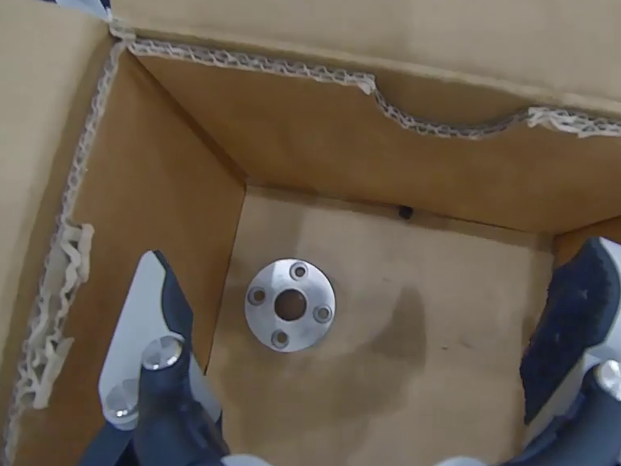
Input: How wide does the round metal flange @ x=289, y=300 measure?
Output: That'd be about 2.2 inches.
Input: Guess how far the cardboard box @ x=536, y=37 is from the lens.
Output: The cardboard box @ x=536, y=37 sits about 4.3 inches away.
